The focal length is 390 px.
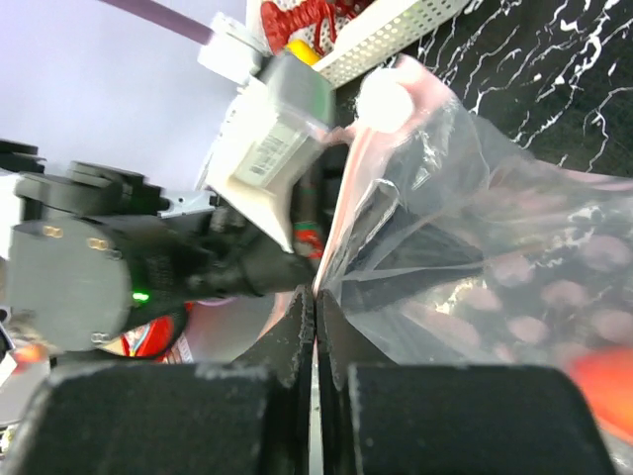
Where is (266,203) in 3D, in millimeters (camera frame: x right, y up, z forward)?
(-22, 16, 162)

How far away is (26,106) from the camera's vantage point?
1.968ft

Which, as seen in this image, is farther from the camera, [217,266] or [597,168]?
[597,168]

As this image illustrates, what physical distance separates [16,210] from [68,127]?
0.501m

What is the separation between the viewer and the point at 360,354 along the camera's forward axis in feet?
0.270

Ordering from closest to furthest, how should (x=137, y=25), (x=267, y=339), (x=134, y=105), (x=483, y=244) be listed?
(x=267, y=339)
(x=483, y=244)
(x=137, y=25)
(x=134, y=105)

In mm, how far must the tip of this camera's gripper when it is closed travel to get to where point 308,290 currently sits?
12

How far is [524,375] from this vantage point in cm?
3.4

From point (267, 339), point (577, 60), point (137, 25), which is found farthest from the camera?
point (137, 25)

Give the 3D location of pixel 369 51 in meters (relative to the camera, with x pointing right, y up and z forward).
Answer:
(0.060, 0.232, 0.471)

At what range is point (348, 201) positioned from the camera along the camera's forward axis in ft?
0.470

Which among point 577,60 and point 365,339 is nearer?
point 365,339

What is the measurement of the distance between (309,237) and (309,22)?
49.8 centimetres

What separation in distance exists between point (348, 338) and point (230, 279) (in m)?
0.138

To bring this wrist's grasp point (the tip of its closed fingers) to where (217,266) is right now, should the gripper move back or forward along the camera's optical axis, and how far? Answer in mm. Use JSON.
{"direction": "forward", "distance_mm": 69}

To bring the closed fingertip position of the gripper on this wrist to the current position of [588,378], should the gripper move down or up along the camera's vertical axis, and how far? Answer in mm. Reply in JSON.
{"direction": "down", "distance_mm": 92}

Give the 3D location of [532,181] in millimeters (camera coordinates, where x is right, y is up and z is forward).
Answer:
(184, 52, 333)

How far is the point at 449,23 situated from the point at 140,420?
517mm

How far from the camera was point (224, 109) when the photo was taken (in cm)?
77.6

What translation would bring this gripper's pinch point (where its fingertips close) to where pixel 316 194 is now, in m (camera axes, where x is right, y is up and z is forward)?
(0.000, 0.042, 0.033)

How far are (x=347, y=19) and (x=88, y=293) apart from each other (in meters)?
0.530

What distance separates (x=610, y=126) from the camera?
1.070ft

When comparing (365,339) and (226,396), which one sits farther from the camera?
(365,339)

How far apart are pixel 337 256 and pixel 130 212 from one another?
158 mm

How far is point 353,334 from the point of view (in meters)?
0.095

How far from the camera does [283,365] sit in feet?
0.247

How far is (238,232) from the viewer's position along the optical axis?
0.218 metres
